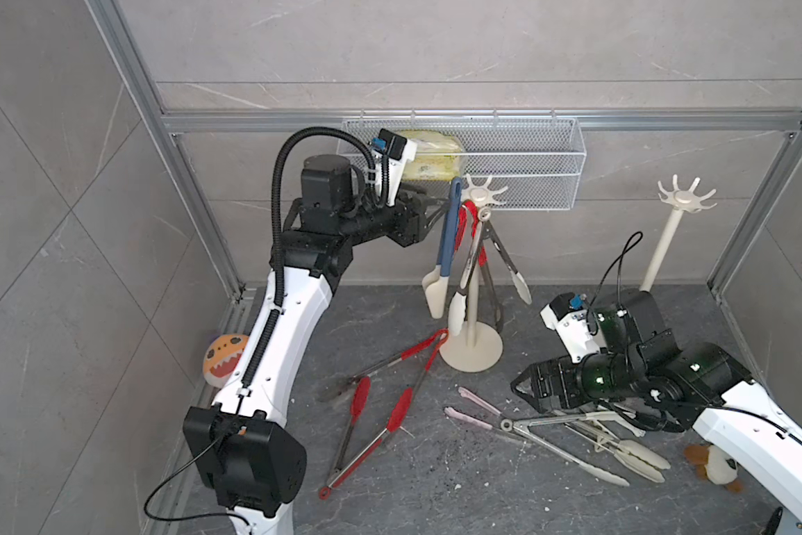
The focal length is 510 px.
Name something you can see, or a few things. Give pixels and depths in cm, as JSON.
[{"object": "red silicone tip tongs", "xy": [401, 410], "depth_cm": 94.7}]
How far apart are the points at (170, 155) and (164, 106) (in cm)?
8.7
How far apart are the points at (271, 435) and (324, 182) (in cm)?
29.5
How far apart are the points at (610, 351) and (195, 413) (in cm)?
45.3
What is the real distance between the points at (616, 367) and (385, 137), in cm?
41.3
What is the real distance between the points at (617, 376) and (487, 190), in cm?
37.4
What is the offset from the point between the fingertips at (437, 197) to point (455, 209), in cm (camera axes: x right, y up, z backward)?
2.8, -1.3, -2.1
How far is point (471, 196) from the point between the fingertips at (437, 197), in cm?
5.8
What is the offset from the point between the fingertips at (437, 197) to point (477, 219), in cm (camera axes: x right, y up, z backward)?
6.2, -3.2, -0.8
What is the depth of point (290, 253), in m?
0.591
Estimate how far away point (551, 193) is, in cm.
98.8
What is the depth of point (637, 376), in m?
0.549
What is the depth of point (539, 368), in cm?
64.8
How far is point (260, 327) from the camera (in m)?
0.546
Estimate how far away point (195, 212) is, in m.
1.070
